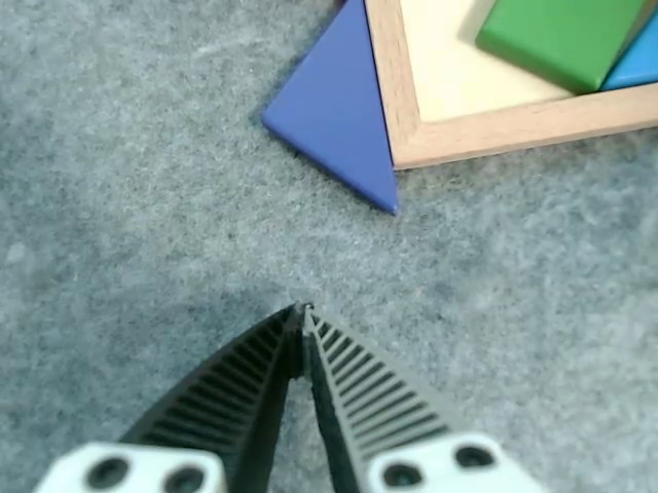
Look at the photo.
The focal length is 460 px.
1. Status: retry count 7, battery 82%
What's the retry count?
7
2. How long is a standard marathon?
A marathon is about 42.2 kilometers long.
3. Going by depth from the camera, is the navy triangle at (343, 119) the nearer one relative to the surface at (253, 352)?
Nope
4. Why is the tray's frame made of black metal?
It isn't; it's light wood.
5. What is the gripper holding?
Nothing
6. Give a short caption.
Gripper near colorful blocks and a wooden tray
